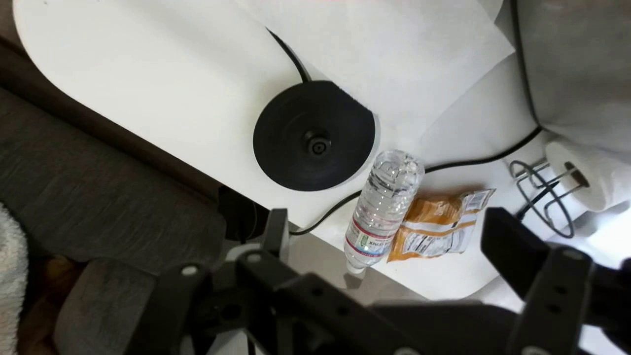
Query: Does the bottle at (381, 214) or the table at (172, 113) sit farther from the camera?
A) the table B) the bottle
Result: B
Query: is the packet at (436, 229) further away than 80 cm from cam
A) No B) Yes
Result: A
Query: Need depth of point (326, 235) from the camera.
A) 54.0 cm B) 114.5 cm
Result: A
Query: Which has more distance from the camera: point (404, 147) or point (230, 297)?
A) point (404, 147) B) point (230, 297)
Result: A
